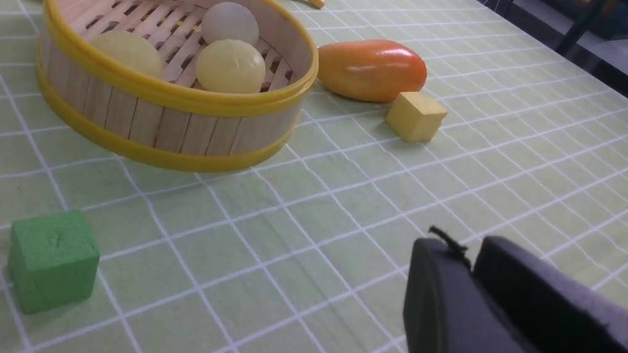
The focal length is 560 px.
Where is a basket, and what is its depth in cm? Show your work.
Pixel: (180, 127)
Edges: (45, 20), (299, 109)
Size in pixels = √((299 - 45)² + (109 - 20)²) = 269 px
True size ≈ 19.4 cm
Distance from the camera = focal length × true size / size in pixels = 560 × 19.4 / 269 = 40.4 cm
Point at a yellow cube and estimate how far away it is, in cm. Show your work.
Pixel: (417, 114)
Edges: (392, 104), (437, 130)
Size in pixels = √((437 - 392)² + (130 - 104)²) = 52 px
True size ≈ 4.9 cm
Distance from the camera = focal length × true size / size in pixels = 560 × 4.9 / 52 = 52.8 cm
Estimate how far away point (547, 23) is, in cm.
116.7
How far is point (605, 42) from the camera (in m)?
1.048
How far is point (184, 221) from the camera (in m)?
0.364
